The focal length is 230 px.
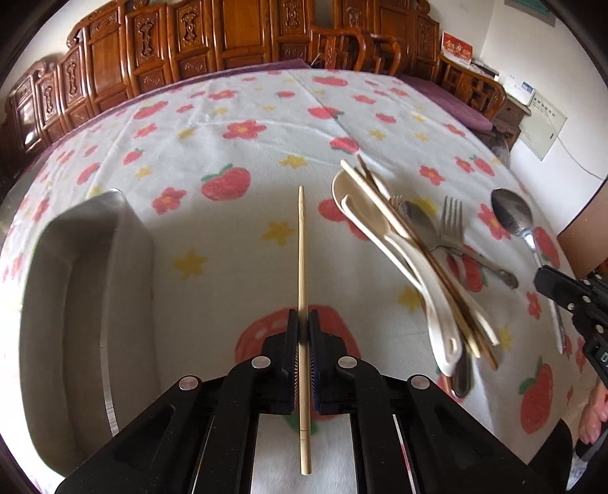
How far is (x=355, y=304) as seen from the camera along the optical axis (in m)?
0.155

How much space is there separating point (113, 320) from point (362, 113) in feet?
1.284

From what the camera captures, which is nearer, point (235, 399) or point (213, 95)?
point (235, 399)

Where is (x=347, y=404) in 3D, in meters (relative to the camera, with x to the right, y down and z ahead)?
(0.015, 0.049, 0.066)

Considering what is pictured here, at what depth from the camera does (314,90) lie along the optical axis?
1.157 ft

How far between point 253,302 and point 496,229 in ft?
0.900

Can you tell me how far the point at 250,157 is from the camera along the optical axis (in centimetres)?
23.1

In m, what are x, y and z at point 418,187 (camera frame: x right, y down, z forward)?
(0.125, -0.077, 0.223)

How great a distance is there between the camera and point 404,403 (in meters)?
0.062

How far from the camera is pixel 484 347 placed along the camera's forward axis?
0.434 feet

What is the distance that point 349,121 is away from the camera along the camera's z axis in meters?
0.290

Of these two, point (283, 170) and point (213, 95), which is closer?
point (283, 170)

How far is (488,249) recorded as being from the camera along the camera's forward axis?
0.189m

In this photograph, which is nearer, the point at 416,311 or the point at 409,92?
the point at 416,311

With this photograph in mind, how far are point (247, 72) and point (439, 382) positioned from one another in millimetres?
1105

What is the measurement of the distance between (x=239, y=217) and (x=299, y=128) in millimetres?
162

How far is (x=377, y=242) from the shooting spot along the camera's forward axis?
161mm

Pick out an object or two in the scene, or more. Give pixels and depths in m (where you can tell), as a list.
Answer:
- single bamboo chopstick (303, 243): 0.169 m
- flowered tablecloth (236, 151): 0.236 m
- steel rectangular holder (87, 288)
- fork (452, 220): 0.203 m
- held spoon (510, 214)
